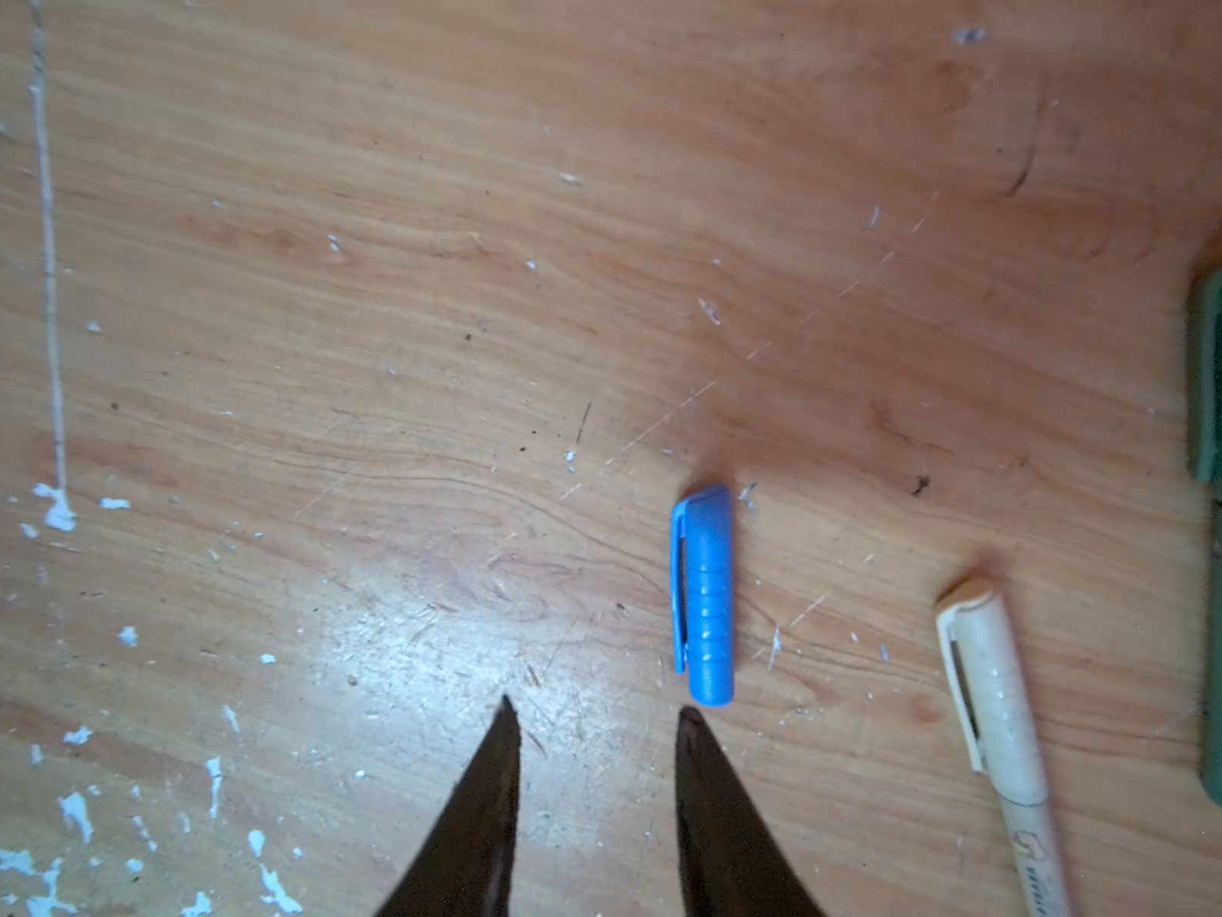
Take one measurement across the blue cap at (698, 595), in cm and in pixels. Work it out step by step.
True size: about 1.8 cm
Opposite edges: (671, 596), (735, 595)
Size in the image = sqrt((735 - 671)^2 + (596 - 595)^2) = 64 px
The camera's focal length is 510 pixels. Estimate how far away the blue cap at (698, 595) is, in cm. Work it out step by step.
Distance = focal length * true size / size in the image = 510 * 1.8 / 64 = 14.3 cm
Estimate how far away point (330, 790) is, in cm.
17.5
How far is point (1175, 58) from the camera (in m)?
0.123
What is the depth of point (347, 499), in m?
0.160
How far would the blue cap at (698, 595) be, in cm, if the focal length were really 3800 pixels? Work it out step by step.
Distance = focal length * true size / size in the image = 3800 * 1.8 / 64 = 106.9 cm
